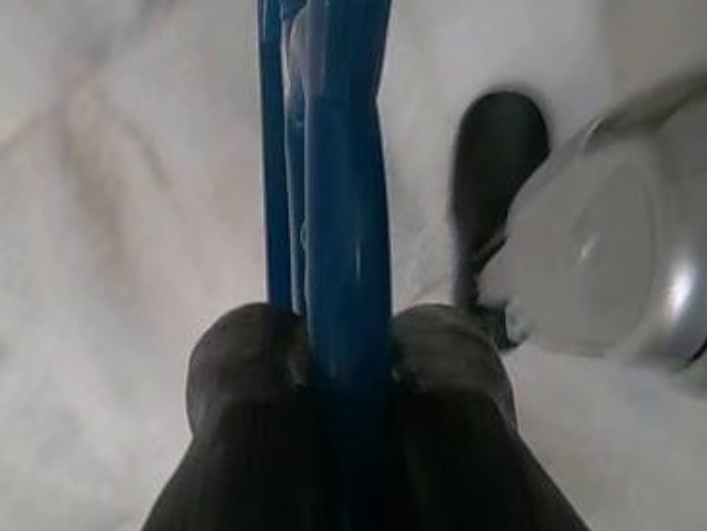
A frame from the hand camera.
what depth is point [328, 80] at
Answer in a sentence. The depth of point [328, 80] is 76 mm.
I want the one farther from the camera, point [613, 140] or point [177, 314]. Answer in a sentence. When point [613, 140] and point [177, 314] are compared by camera distance, the farther is point [177, 314].
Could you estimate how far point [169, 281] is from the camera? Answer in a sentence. Along the camera's viewing axis, point [169, 281] is 614 mm out.
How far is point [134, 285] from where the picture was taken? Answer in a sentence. Point [134, 285] appears at a camera distance of 618 mm.
